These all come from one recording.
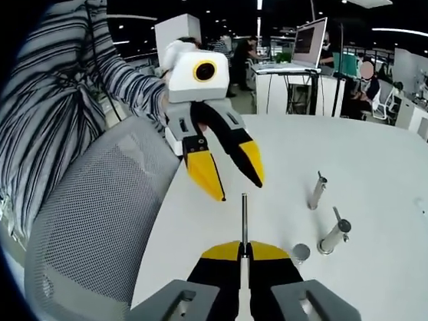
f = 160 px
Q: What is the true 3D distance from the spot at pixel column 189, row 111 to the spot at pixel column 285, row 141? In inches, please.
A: about 11.9 inches
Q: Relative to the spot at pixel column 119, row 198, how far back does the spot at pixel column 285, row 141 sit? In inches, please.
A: about 5.5 inches
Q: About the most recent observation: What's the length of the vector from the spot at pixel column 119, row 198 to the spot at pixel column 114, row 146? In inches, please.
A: about 4.0 inches
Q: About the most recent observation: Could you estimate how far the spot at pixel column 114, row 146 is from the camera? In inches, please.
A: about 11.1 inches
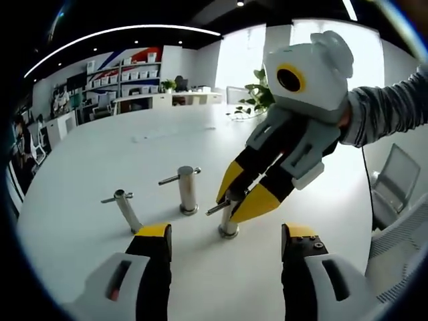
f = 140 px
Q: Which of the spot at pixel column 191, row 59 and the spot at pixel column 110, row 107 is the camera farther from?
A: the spot at pixel column 191, row 59
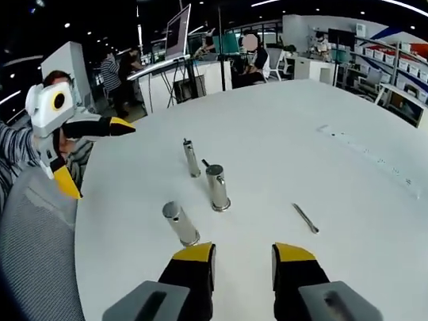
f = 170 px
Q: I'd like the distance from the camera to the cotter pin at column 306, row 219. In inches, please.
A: about 7.2 inches
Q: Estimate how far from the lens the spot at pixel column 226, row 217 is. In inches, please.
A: about 8.3 inches
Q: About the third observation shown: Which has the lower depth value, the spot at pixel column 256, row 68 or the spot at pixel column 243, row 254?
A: the spot at pixel column 243, row 254
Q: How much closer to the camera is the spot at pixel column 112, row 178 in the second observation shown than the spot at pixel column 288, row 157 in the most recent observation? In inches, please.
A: 2.7 inches
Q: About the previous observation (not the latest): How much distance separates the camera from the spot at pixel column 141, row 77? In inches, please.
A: about 139.8 inches
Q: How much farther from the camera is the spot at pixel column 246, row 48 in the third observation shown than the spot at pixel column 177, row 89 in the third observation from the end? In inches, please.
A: 66.9 inches
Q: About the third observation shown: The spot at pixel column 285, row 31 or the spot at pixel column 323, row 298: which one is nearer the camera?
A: the spot at pixel column 323, row 298
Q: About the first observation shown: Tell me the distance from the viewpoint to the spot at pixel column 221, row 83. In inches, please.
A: about 7.3 inches
